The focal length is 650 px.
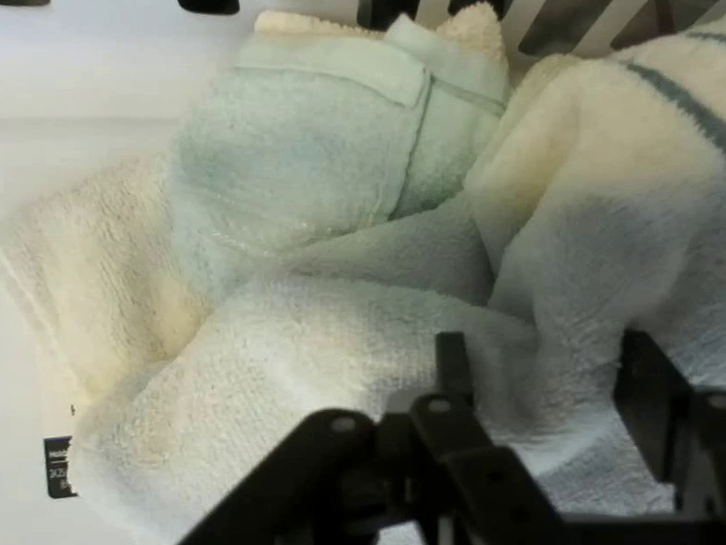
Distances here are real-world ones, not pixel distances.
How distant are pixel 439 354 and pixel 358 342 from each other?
0.106ft

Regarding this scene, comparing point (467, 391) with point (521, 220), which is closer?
point (467, 391)

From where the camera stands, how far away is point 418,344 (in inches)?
6.76

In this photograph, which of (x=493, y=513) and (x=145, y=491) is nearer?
(x=493, y=513)

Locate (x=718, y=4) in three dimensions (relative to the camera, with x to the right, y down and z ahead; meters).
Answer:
(0.120, -0.091, 0.210)

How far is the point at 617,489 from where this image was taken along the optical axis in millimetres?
162

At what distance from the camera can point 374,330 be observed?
177 millimetres

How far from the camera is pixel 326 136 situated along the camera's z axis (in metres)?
0.22

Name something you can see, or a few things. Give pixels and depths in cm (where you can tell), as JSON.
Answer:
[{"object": "pale towel", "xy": [700, 232], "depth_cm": 15.5}, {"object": "black label", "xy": [58, 466]}, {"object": "pale green cloth", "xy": [295, 153], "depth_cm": 22.4}, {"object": "cream cloth", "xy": [108, 267], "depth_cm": 26.4}]

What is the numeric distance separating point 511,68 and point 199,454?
0.615ft

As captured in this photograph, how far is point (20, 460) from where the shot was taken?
28.2cm

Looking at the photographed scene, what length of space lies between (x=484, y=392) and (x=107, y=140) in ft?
0.64

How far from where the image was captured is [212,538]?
91mm

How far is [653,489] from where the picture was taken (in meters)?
0.16

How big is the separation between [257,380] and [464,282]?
72mm

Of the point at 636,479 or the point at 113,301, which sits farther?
the point at 113,301

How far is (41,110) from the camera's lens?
0.28 m

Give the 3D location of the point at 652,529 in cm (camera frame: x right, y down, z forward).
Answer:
(4.2, 3.7, 8.9)
